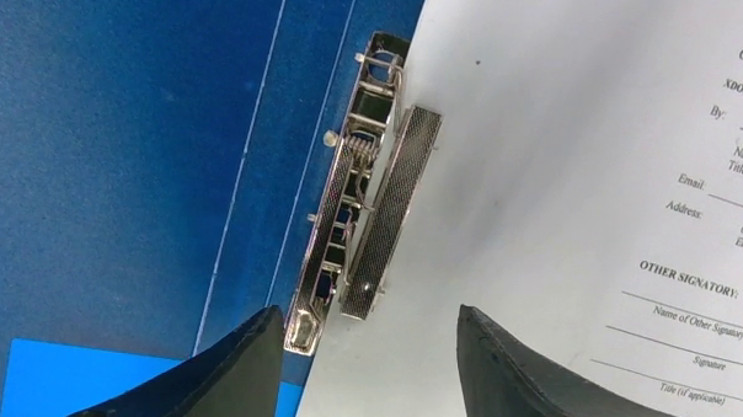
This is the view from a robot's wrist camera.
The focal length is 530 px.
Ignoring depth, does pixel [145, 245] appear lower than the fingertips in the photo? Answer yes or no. No.
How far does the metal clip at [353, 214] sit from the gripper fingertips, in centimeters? Approximately 3.3 cm.
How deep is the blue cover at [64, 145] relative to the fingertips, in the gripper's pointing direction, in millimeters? About 40 mm along the axis.
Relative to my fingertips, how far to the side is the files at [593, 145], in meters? I'd say 0.070 m right.
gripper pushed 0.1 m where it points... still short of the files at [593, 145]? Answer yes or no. No.
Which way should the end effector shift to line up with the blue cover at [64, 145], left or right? It's left for the blue cover at [64, 145].
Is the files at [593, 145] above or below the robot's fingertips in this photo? In the photo, the files at [593, 145] is above the robot's fingertips.
